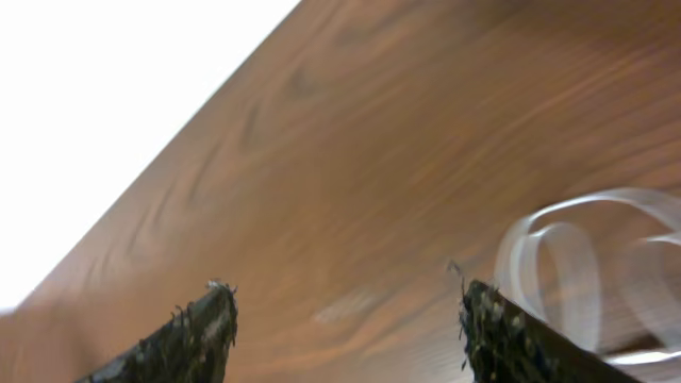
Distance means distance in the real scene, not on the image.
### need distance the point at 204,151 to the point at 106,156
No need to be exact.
16cm

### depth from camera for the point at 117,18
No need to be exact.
31cm

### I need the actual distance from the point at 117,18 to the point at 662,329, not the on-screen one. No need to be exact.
47cm

